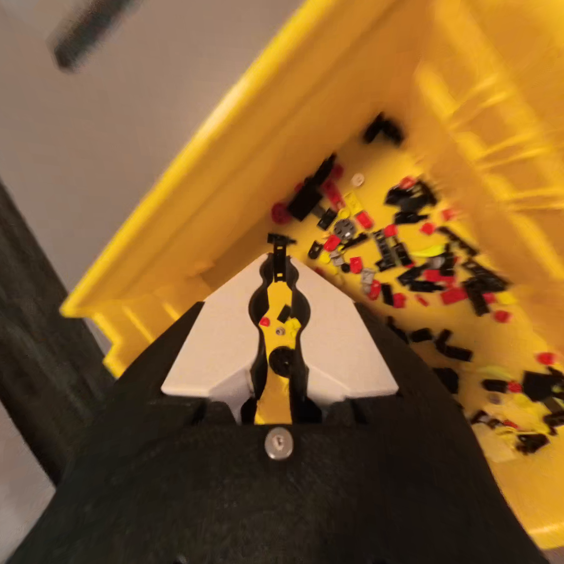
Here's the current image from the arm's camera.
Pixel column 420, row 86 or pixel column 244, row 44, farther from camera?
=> pixel column 244, row 44
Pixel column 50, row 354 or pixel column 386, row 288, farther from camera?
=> pixel column 50, row 354
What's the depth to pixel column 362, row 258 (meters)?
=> approximately 0.178 metres
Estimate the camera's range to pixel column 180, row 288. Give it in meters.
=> approximately 0.190 metres
